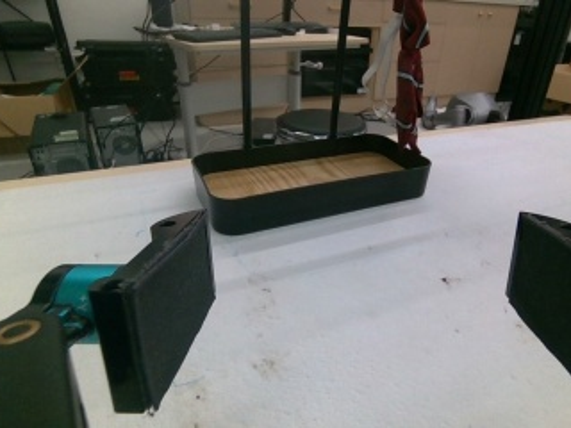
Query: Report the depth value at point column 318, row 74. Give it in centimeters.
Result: 281.4 cm
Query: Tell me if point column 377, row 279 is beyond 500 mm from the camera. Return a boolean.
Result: false
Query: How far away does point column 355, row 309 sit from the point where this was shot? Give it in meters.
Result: 0.225 m
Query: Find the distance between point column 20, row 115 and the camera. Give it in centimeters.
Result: 203.7 cm
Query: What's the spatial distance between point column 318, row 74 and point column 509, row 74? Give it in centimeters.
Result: 150.4 cm
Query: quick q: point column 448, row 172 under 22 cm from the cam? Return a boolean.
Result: false
